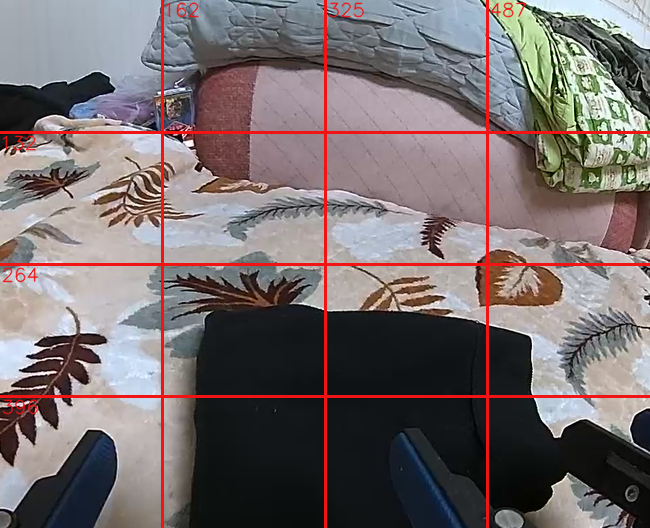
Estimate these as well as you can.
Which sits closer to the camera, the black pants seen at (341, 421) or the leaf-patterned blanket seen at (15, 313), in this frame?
the black pants
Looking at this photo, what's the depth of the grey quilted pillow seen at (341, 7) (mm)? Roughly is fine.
509 mm
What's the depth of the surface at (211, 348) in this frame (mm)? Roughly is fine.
235 mm
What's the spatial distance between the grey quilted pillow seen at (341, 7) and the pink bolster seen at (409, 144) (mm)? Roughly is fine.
219 mm
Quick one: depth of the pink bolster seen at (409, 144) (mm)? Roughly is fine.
586 mm
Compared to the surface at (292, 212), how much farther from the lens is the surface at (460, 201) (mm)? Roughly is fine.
117 mm
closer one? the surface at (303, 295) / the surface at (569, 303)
the surface at (303, 295)
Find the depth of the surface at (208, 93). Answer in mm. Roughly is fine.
588 mm
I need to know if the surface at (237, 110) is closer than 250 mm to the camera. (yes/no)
no
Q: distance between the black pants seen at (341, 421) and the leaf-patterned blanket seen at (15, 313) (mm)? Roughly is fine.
257 mm
